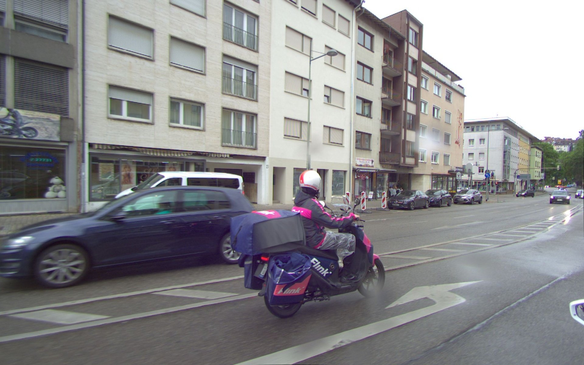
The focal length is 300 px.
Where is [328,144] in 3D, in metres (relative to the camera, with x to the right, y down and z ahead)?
(2.75, -3.02, 23.63)

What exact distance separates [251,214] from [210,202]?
0.43 m

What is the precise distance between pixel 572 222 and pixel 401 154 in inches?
748

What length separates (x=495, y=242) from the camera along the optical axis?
8183 mm

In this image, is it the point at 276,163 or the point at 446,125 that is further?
the point at 446,125

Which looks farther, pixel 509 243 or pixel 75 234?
pixel 509 243

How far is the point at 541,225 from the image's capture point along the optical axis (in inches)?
478

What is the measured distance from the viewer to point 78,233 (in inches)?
174

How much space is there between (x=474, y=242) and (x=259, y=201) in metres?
7.22

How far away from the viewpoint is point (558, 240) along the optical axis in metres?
8.80

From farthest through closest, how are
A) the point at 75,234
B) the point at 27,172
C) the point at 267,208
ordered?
the point at 27,172, the point at 75,234, the point at 267,208

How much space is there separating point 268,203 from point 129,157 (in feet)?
43.7

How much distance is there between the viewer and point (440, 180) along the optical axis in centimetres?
4084

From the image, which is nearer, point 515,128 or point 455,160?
point 455,160

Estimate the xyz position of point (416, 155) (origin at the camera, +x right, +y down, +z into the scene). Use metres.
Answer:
(13.82, -3.12, 33.75)

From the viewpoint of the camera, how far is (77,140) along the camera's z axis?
12.4 metres

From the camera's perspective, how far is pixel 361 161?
27.1 m

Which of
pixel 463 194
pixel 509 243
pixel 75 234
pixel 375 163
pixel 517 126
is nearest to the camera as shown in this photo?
pixel 75 234

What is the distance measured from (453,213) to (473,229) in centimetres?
691

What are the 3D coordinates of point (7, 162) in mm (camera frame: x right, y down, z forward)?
(-16325, -1201, 17059)

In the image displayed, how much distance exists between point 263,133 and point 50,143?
10.7m

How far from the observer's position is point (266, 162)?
19.4 m

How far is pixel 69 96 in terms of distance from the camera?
12.2 metres
